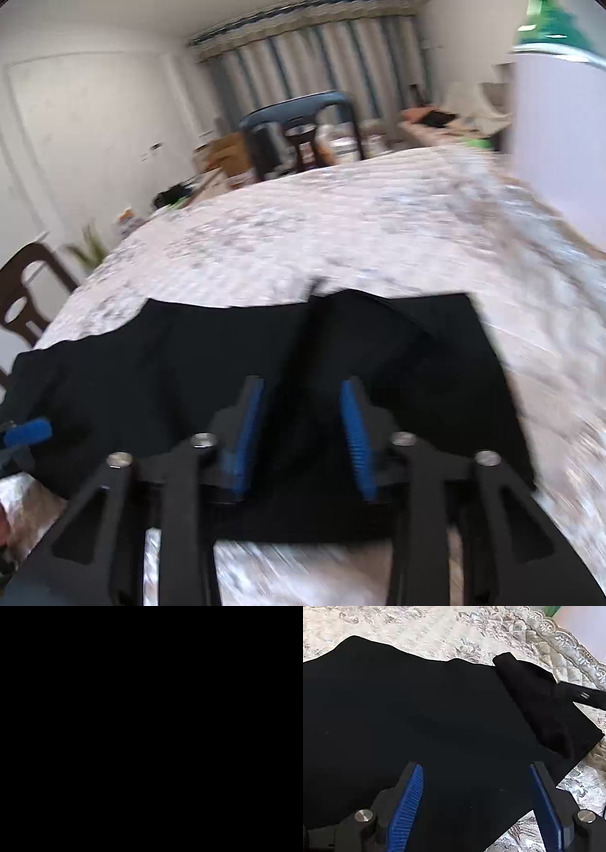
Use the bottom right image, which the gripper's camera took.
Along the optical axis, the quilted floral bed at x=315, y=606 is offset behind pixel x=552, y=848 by 8 in.
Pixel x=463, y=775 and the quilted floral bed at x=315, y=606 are 12 in apart.
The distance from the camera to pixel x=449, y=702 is 9 in.
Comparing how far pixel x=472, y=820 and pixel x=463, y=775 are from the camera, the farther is pixel x=463, y=775.
